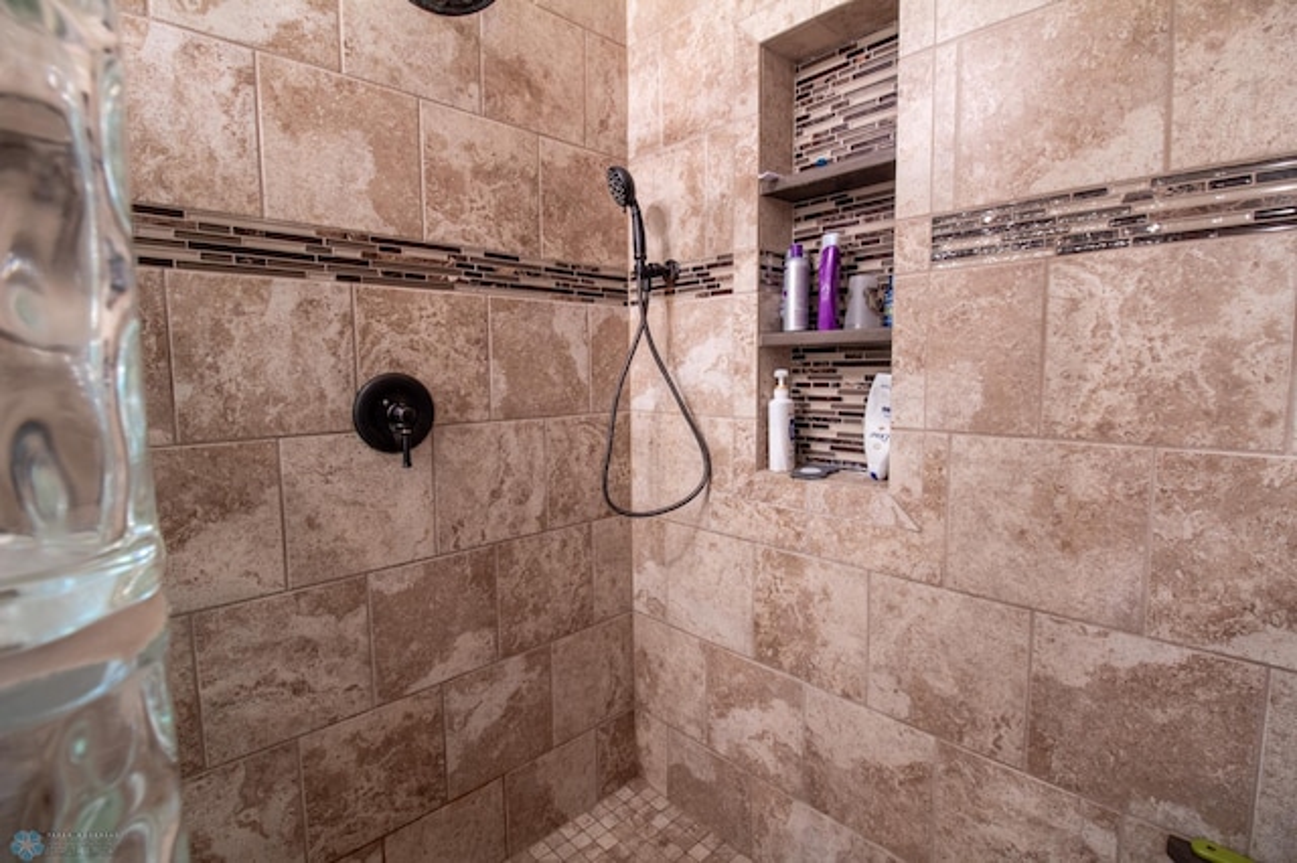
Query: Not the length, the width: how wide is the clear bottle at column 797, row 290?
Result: 0.05 metres
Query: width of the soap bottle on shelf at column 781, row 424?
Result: 0.06 metres
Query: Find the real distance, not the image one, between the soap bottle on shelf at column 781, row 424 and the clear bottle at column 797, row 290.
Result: 0.30 metres
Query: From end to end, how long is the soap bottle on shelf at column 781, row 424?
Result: 0.23 metres
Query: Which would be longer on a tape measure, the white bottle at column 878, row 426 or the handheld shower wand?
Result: The handheld shower wand
